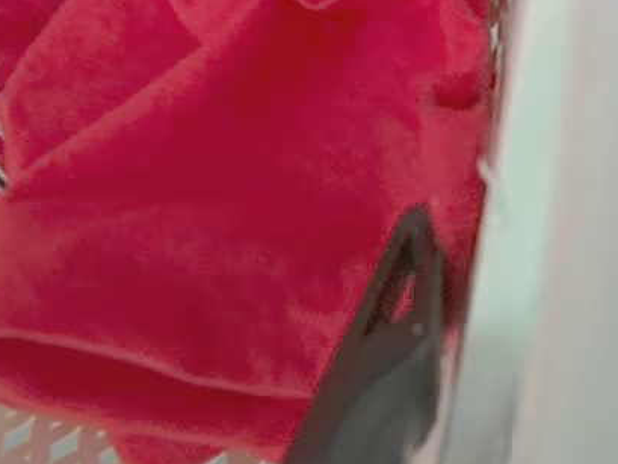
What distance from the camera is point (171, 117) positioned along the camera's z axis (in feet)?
0.449

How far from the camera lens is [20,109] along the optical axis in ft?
0.499

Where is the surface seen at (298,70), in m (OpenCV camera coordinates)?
(-0.002, -0.030, 0.138)

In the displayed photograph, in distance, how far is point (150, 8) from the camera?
0.487 ft

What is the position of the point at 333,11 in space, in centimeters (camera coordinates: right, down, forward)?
(0.4, -4.0, 13.6)

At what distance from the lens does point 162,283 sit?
0.136 meters

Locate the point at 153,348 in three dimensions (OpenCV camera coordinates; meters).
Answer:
(-0.025, 0.019, 0.135)

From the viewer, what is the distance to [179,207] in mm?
136

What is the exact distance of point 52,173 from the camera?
138 millimetres

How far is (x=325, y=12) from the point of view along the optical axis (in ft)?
0.446

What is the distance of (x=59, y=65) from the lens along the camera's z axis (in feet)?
0.498

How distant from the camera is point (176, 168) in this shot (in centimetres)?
13.8
